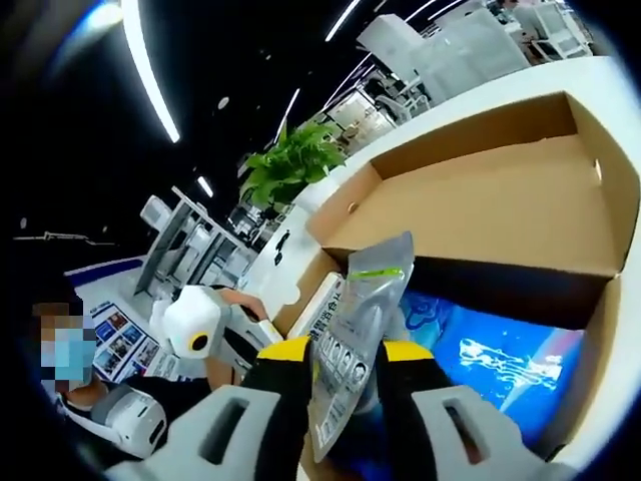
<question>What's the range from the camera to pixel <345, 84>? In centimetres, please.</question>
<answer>It's about 424.2cm away.</answer>
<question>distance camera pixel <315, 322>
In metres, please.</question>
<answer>Roughly 0.239m from the viewpoint.</answer>
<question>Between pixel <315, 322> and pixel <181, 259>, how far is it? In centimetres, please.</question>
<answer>My estimate is 411.2cm.</answer>
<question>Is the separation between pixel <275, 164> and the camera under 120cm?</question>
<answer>Yep</answer>
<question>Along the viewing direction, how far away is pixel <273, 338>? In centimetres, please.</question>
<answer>20.2cm from the camera.</answer>
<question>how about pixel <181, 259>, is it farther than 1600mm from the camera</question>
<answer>Yep</answer>
